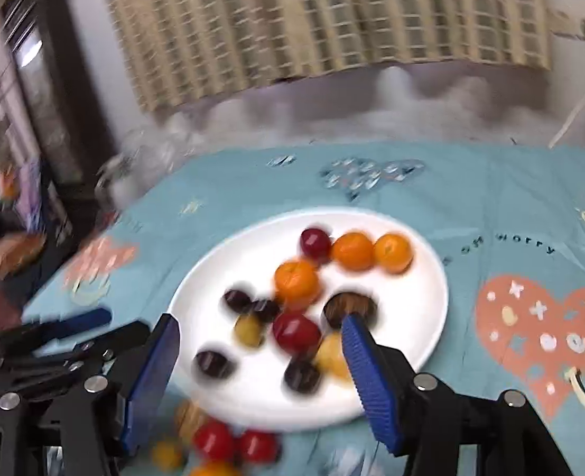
**Question:** So how far away from us is the white plate at (415, 320) in this picture (m)?
**Answer:** approximately 0.250 m

**Question:** distance camera point (511, 53)
(in m)
**Answer:** approximately 0.591 m

**Question:** how far away is point (65, 286) from the camera in this shot
(in m)
**Answer:** approximately 0.408 m

**Question:** Give an estimate of the distance between point (511, 53) and the white plate at (415, 320). (in m)
**Answer:** approximately 0.789 m

**Question:** Can you see whether point (87, 36) or point (466, 112) is farther from the camera?
**Answer:** point (87, 36)

**Question:** i need the depth for point (45, 261)
(in m)
**Answer:** approximately 1.450 m

**Question:** Which one is closer up, point (389, 466) or point (333, 379)?
**Answer:** point (389, 466)

**Question:** distance from point (65, 286) to point (389, 466) (m)?
**Answer:** approximately 0.485 m

